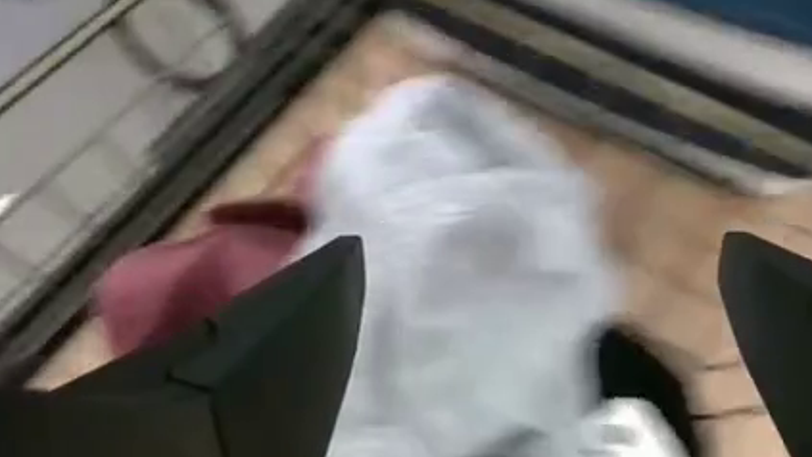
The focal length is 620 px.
> If the light grey cloth at pixel (477, 217) stays put, which way does the black cloth at pixel (642, 369) go to reach it, right or left?
a. right
b. left
b
> Looking at the maroon cloth at pixel (200, 273), would the black cloth at pixel (642, 369) have to come closer to the camera or go farther from it to end up there?
a. farther
b. closer
b
> The black cloth at pixel (642, 369) is the target. Which way does the maroon cloth at pixel (200, 273) have to move in the image to reach it, right or left?
a. right
b. left
a
> In the image, is the light grey cloth at pixel (477, 217) up or down from the black cloth at pixel (642, 369)?
a. up
b. down
a
> does moving the black cloth at pixel (642, 369) to the light grey cloth at pixel (477, 217) mean bringing it closer to the camera or farther from the camera?
a. farther
b. closer
b
> Ignoring horizontal offset, is the maroon cloth at pixel (200, 273) down or up from the black cloth at pixel (642, 369) in the frame?
a. down
b. up
b
